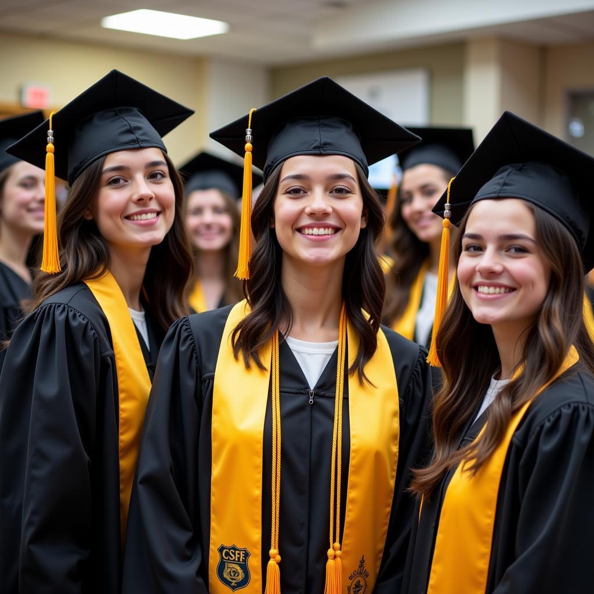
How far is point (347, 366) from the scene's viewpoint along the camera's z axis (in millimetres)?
2283

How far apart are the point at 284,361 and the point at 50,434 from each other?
0.70 m

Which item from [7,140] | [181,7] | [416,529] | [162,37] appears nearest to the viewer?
[416,529]

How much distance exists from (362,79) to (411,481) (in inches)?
334

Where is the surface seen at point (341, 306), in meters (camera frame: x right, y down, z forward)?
(0.14, 0.03, 2.41)

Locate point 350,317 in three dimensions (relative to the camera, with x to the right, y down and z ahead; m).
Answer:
(0.17, 0.06, 2.39)

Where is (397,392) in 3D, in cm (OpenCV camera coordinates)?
(30, 28, 229)

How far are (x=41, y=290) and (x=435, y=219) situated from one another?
2143 mm

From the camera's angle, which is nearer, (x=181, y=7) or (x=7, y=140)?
(x=7, y=140)

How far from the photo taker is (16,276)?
3801mm

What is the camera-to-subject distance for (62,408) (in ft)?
7.09

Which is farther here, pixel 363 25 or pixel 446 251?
pixel 363 25

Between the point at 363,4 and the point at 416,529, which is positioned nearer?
the point at 416,529

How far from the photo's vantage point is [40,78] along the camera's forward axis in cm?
944

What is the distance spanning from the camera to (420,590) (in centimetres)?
198

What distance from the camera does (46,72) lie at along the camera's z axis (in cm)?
950

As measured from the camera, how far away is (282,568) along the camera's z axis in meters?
2.13

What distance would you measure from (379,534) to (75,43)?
8931mm

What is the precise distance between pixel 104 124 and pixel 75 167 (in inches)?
6.9

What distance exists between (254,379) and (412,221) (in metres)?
2.07

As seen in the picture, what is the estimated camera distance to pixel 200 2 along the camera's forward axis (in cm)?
764

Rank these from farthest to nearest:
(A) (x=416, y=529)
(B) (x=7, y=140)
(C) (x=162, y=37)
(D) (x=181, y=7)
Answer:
1. (C) (x=162, y=37)
2. (D) (x=181, y=7)
3. (B) (x=7, y=140)
4. (A) (x=416, y=529)

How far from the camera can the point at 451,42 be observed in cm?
891
